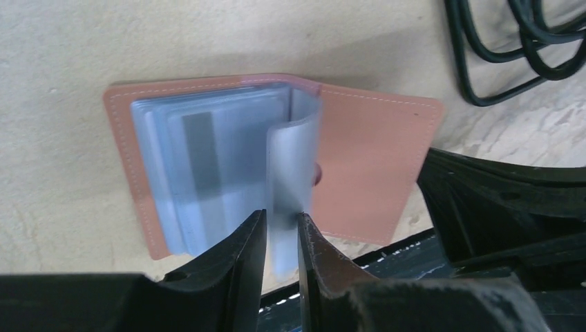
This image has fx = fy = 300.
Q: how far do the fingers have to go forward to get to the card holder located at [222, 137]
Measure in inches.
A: ~1.0 inches
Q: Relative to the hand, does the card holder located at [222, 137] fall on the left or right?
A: left
